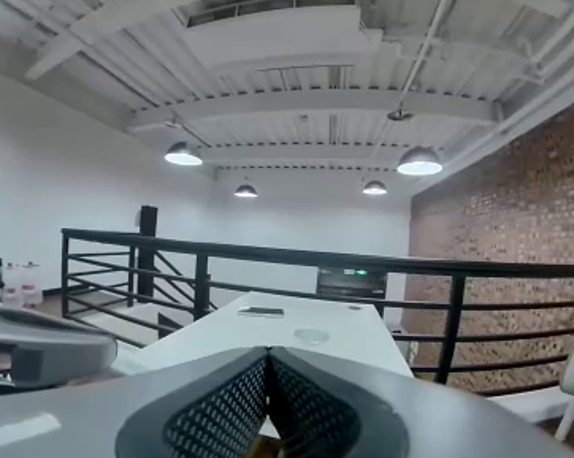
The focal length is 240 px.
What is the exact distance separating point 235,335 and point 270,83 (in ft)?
10.222

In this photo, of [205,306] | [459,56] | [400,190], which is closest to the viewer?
[205,306]

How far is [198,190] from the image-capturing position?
18.201 ft

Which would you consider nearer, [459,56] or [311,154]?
[459,56]

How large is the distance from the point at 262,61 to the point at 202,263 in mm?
1919

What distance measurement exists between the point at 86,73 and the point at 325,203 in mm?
5434

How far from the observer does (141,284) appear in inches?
100.82

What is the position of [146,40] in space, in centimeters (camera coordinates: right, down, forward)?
(-147.0, -204.8, 192.0)

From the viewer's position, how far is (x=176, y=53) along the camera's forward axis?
7.178 feet

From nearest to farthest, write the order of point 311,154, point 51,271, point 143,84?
point 51,271, point 143,84, point 311,154

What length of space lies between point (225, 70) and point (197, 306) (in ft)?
7.227

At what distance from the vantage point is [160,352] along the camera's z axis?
1.494ft

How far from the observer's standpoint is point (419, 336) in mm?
1121

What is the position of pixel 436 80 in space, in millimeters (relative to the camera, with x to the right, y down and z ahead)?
(1813, -1763, 2360)

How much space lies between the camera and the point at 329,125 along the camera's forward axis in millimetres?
3998

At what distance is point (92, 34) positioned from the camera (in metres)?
1.358

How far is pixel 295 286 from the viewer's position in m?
6.019

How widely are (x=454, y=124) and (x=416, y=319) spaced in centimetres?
415.0

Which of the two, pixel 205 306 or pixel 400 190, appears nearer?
pixel 205 306

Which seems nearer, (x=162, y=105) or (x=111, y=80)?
(x=111, y=80)

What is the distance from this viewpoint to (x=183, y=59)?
230.9 cm

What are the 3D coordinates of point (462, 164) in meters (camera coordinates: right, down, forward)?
(2.960, -1.083, 3.514)

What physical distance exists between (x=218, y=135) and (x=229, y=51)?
293.4 cm
